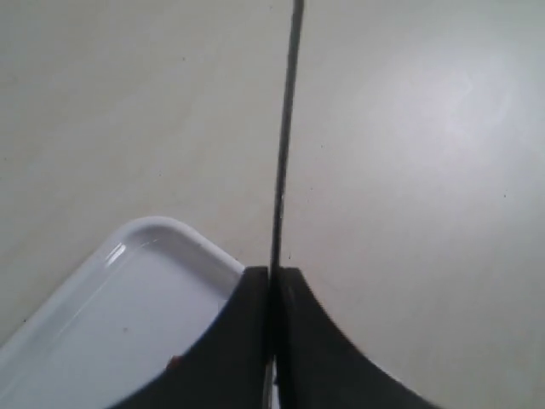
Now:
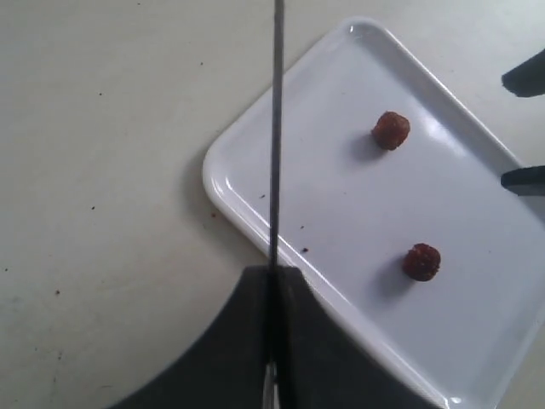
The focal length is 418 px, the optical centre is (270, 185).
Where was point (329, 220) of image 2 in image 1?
out of view
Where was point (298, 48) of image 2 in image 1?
[60, 274]
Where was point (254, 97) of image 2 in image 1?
out of view
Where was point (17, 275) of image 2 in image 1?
out of view
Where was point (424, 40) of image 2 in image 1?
[247, 226]
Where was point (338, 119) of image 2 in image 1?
[114, 372]
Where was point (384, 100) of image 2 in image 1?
[189, 323]
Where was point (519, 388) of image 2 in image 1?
out of view
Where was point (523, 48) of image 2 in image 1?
[380, 210]
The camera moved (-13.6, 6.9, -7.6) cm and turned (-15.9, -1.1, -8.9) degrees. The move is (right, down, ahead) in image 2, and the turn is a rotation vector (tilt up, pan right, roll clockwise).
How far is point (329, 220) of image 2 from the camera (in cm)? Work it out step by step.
In image 1: out of view, so can't triangulate
Estimated depth ≈ 29.4 cm
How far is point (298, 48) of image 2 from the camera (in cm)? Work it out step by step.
In image 1: (60, 274)
Lens distortion: small
Without the rotation = (60, 274) rotated by (15.9, 1.1, 8.9) degrees = (70, 125)
Parallax in x = 70 − 298 = -228 px
Pixels from centre = 70 − 270 = -200 px
Depth = (focal length × move right − pixels from centre × move ahead) / parallax = (418 × (-13.6) − (-200) × (-7.6)) / (-228) = (-5684.8 − 1520) / (-228) = -7204.8 / (-228) = 31.6 cm
